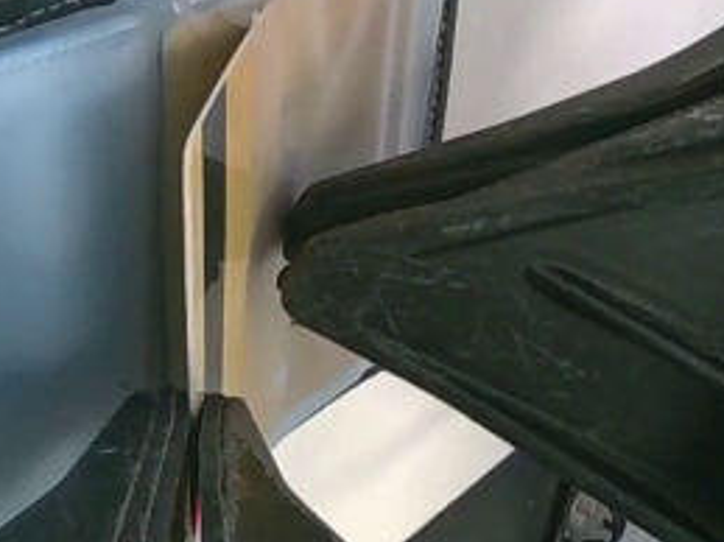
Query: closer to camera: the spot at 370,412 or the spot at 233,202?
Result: The spot at 233,202
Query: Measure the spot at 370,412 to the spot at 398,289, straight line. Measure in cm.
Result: About 10.2 centimetres
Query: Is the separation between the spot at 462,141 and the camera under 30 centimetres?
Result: Yep
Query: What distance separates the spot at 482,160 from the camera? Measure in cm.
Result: About 17.6 centimetres
